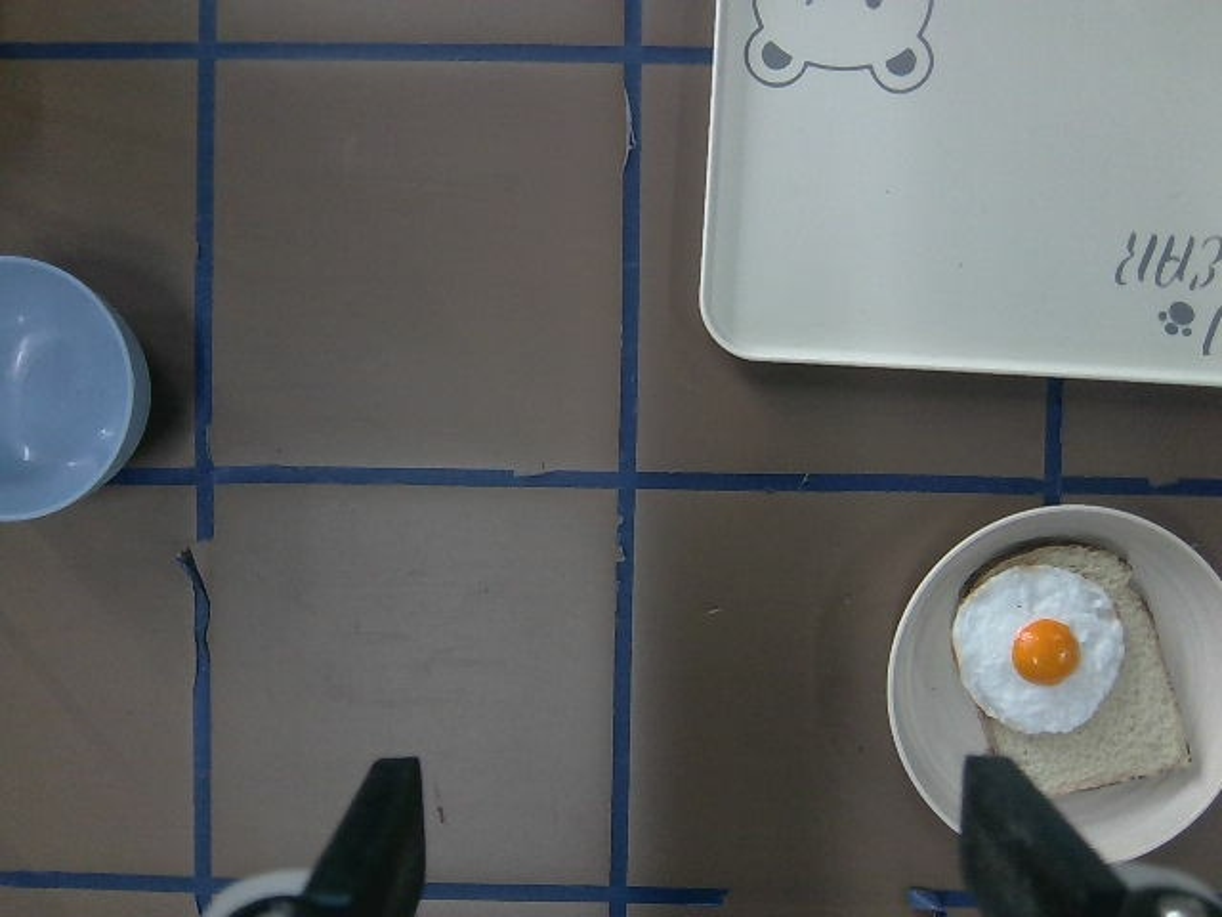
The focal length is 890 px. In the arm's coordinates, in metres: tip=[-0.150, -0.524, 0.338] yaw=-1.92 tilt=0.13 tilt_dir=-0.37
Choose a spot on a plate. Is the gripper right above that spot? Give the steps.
Plate: pixel (1127, 820)
Spot straight below the gripper: (643, 573)
Error right in the picture ≈ 0.263 m
Error up in the picture ≈ -0.141 m
Picture right, in the arm's axes = (cos(yaw), sin(yaw)) = (cos(-1.92), sin(-1.92)) = (-0.342, -0.940)
Picture up, in the arm's axes = (-sin(yaw), cos(yaw)) = (0.940, -0.342)
Move = error right × picture right + error up × picture up = 0.263 × (-0.342, -0.940) + (-0.141) × (0.940, -0.342) = (-0.222, -0.199) m
New position = tip + move = (-0.150, -0.524) + (-0.222, -0.199) = (-0.372, -0.723) m
Length of the move = √((-0.222)² + (-0.199)²) = 0.298 m
Lined up (within 0.02 m)? 0.298 ≥ 0.02, so no
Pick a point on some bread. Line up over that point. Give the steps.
Bread: pixel (1131, 740)
Spot straight below the gripper: (643, 573)
Error right in the picture ≈ 0.265 m
Error up in the picture ≈ -0.095 m
Picture right, in the arm's axes = (cos(yaw), sin(yaw)) = (cos(-1.92), sin(-1.92)) = (-0.342, -0.940)
Picture up, in the arm's axes = (-sin(yaw), cos(yaw)) = (0.940, -0.342)
Move = error right × picture right + error up × picture up = 0.265 × (-0.342, -0.940) + (-0.095) × (0.940, -0.342) = (-0.180, -0.217) m
New position = tip + move = (-0.150, -0.524) + (-0.180, -0.217) = (-0.330, -0.741) m
Length of the move = √((-0.180)² + (-0.217)²) = 0.282 m
Lined up before the move (within 0.02 m)? 0.282 ≥ 0.02, so no
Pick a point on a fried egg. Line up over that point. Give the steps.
Fried egg: pixel (1037, 635)
Spot straight below the gripper: (643, 573)
Error right in the picture ≈ 0.208 m
Error up in the picture ≈ -0.034 m
Picture right, in the arm's axes = (cos(yaw), sin(yaw)) = (cos(-1.92), sin(-1.92)) = (-0.342, -0.940)
Picture up, in the arm's axes = (-sin(yaw), cos(yaw)) = (0.940, -0.342)
Move = error right × picture right + error up × picture up = 0.208 × (-0.342, -0.940) + (-0.034) × (0.940, -0.342) = (-0.103, -0.184) m
New position = tip + move = (-0.150, -0.524) + (-0.103, -0.184) = (-0.253, -0.708) m
Length of the move = √((-0.103)² + (-0.184)²) = 0.211 m
Lined up before the move (within 0.02 m)? 0.211 ≥ 0.02, so no
